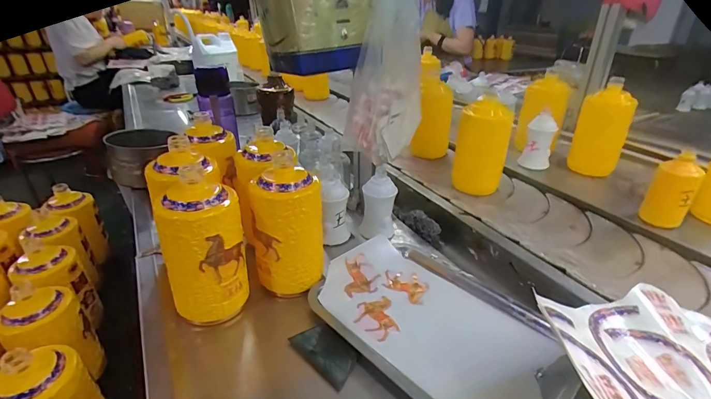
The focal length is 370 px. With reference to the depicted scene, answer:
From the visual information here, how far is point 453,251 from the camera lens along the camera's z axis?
2.065 feet

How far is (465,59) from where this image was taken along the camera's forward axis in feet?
6.244

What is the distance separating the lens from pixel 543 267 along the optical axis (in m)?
0.484

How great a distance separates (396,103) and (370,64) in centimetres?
7.0

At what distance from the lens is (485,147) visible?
0.647 meters

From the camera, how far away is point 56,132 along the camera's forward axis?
1.613m

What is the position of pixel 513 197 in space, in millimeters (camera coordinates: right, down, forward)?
(297, -3, 686)

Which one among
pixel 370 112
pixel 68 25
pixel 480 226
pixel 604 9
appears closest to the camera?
pixel 370 112

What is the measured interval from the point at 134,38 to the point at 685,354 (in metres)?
2.683

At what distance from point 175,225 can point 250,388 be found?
0.800 ft

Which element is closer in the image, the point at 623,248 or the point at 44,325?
the point at 44,325

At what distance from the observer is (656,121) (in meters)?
0.897

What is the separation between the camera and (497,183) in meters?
0.686

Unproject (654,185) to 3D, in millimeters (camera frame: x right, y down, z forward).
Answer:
(455, -21, 555)

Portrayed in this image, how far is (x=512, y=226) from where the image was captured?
1.924 ft

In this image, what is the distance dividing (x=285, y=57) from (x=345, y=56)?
3.32 inches

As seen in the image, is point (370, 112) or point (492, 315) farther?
point (370, 112)

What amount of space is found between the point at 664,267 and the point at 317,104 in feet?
3.428

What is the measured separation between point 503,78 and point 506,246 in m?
1.202

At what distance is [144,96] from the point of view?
1.469 metres

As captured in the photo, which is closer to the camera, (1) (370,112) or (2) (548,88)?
(1) (370,112)

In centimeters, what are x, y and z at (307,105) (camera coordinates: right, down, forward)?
(-16.5, -32.4, 126.0)

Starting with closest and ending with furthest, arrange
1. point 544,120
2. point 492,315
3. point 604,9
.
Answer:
point 492,315
point 544,120
point 604,9
